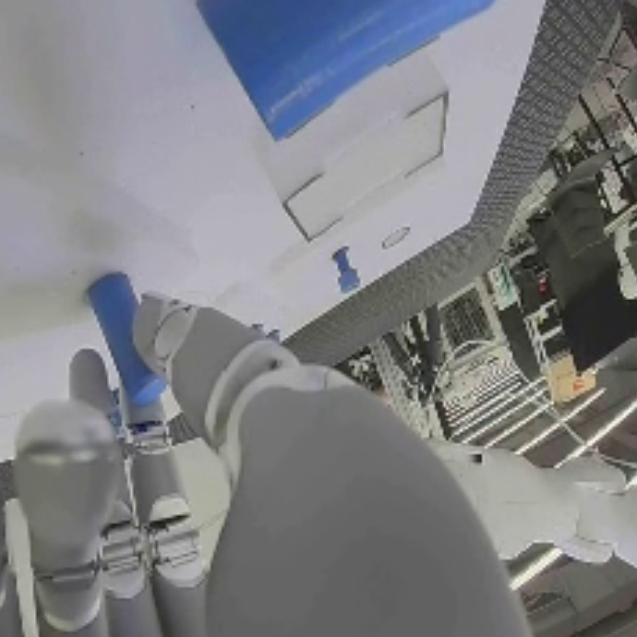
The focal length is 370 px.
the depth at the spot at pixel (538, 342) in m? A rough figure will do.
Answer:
3.25 m
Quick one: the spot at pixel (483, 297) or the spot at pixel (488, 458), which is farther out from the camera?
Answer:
the spot at pixel (483, 297)
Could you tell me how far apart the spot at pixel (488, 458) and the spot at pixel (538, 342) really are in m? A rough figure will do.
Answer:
3.36 m
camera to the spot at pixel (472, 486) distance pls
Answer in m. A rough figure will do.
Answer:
0.42 m
